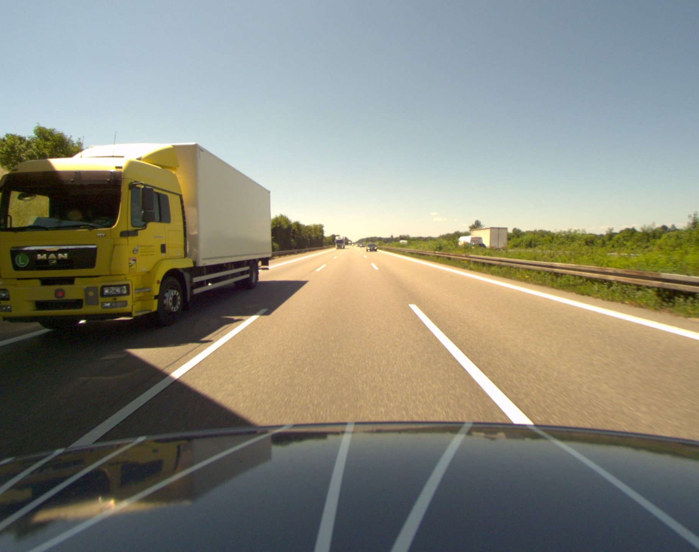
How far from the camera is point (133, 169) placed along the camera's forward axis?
643cm

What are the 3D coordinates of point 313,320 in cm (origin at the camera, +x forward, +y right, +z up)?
(765, -80, -95)

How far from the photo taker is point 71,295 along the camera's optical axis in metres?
5.80

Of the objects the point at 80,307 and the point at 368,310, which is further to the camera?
the point at 368,310

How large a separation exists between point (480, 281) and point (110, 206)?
1196 centimetres

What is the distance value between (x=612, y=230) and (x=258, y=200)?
51555mm

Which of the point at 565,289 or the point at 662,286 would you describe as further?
the point at 565,289

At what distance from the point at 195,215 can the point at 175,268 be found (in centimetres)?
161

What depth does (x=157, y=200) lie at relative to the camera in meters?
6.66

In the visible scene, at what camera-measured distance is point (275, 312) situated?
873cm

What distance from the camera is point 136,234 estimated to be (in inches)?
245

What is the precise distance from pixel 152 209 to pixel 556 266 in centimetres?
1124

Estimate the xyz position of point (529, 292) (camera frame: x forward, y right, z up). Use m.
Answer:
(10.46, 5.38, -0.47)

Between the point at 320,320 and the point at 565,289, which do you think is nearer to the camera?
the point at 320,320

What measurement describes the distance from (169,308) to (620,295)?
9983mm

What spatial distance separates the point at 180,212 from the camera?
7562 mm

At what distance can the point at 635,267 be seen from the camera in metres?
8.67

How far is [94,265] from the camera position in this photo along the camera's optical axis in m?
5.74

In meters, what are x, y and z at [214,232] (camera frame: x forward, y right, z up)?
(9.03, -3.54, 1.16)

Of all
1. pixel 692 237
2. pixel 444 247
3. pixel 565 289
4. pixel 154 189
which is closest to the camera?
pixel 154 189

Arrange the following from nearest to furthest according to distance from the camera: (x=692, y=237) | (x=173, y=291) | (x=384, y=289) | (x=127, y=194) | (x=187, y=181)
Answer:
(x=127, y=194)
(x=173, y=291)
(x=187, y=181)
(x=384, y=289)
(x=692, y=237)

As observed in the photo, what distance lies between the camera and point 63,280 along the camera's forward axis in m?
5.79

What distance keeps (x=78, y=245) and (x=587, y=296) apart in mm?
11094
